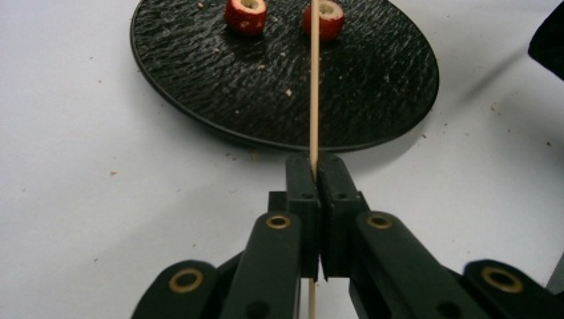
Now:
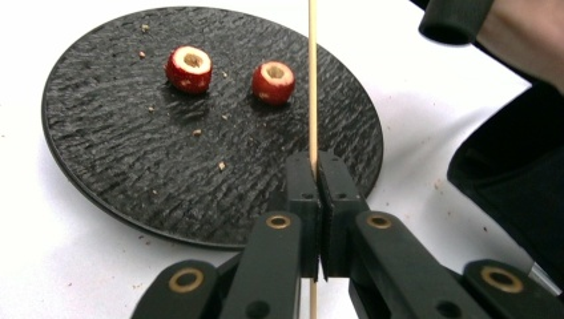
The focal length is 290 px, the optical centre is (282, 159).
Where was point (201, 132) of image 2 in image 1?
[264, 67]
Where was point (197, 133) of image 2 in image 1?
[261, 68]
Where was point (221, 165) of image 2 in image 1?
[288, 92]
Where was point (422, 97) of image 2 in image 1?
[468, 30]
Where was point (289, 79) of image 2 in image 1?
[338, 14]
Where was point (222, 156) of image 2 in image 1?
[287, 85]
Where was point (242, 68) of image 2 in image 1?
[290, 12]
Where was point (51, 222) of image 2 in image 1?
[152, 144]
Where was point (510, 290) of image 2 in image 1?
on the gripper
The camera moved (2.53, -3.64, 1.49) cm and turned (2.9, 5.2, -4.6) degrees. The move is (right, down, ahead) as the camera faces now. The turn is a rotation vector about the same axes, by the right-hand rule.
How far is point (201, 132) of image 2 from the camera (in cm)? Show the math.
Same point in image 1: (264, 67)
Lens distortion: small
Without the rotation = (264, 67) rotated by (-2.9, -5.2, 4.6) degrees = (245, 80)
Disparity in y = 80 − 132 = -52 px
Pixels from centre = 80 − 159 = -79 px
Depth = (focal length × move down − pixels from centre × move ahead) / disparity = (290 × (-3.64) − (-79) × 1.49) / (-52) = (-1055.6 − (-117.71)) / (-52) = -937.89 / (-52) = 18.0 cm
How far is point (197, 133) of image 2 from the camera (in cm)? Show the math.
Same point in image 1: (261, 68)
Lens distortion: small
Without the rotation = (261, 68) rotated by (-2.9, -5.2, 4.6) degrees = (242, 81)
Disparity in y = 81 − 133 = -52 px
Pixels from centre = 81 − 159 = -78 px
Depth = (focal length × move down − pixels from centre × move ahead) / disparity = (290 × (-3.64) − (-78) × 1.49) / (-52) = (-1055.6 − (-116.22)) / (-52) = -939.38 / (-52) = 18.1 cm
